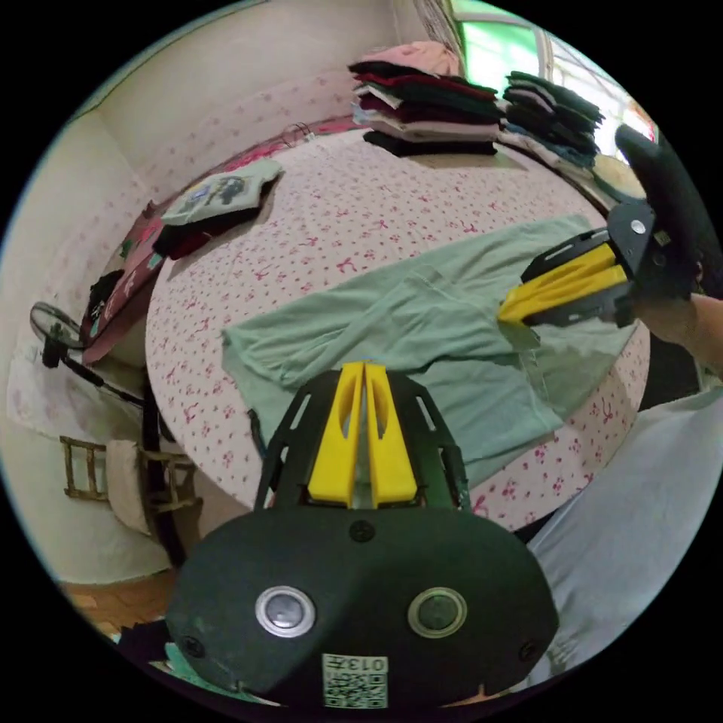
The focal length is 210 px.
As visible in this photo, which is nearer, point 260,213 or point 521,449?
point 521,449

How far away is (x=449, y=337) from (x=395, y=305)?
7.0cm

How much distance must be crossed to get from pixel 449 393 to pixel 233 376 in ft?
0.869

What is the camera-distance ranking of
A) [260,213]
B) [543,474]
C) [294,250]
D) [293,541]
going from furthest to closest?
[260,213]
[294,250]
[543,474]
[293,541]

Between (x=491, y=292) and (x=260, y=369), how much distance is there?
12.28 inches

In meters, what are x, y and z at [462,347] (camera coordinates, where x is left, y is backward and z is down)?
(-0.099, -0.203, -0.021)

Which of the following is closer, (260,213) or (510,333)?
(510,333)

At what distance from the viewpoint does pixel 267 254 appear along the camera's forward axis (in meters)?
0.334

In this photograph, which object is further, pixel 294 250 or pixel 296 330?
pixel 294 250

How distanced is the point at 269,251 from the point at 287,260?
5.7 cm

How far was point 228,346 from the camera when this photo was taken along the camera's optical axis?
26.3 cm

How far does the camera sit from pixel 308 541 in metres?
0.042

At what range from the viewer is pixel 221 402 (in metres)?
0.249

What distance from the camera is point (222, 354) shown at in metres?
0.263

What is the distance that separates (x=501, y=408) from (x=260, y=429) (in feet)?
0.890

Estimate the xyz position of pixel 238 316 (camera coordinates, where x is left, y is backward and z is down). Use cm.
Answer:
(20.0, -29.4, -8.0)

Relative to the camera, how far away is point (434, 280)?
247mm

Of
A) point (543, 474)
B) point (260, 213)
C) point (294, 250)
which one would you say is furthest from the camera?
point (260, 213)

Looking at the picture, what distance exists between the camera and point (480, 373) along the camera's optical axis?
0.205m

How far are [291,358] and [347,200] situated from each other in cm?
36.2

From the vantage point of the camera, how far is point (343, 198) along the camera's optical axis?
36.8cm

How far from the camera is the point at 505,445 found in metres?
0.175

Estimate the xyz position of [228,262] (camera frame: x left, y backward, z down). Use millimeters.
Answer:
(281, -351, -216)
